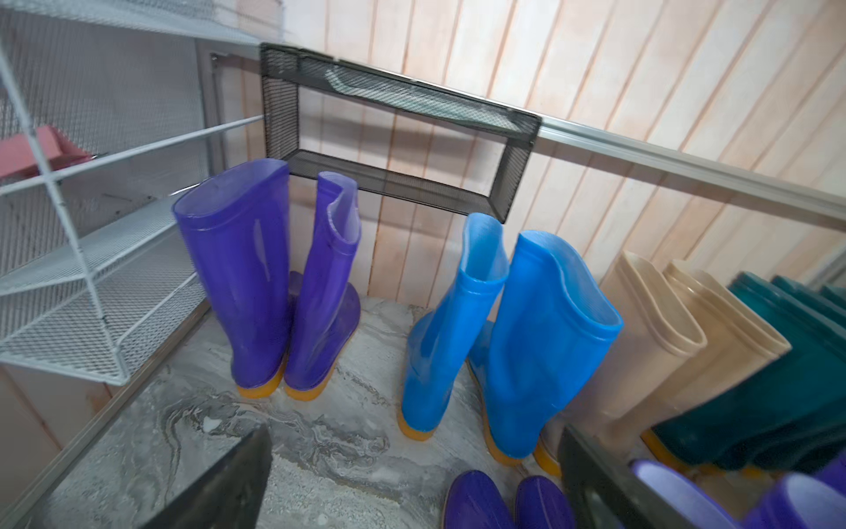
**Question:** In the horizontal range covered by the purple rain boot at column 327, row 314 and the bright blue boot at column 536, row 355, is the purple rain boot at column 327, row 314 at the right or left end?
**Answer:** Left

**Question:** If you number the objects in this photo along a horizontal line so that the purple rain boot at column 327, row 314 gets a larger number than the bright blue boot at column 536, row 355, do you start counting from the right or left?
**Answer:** Right

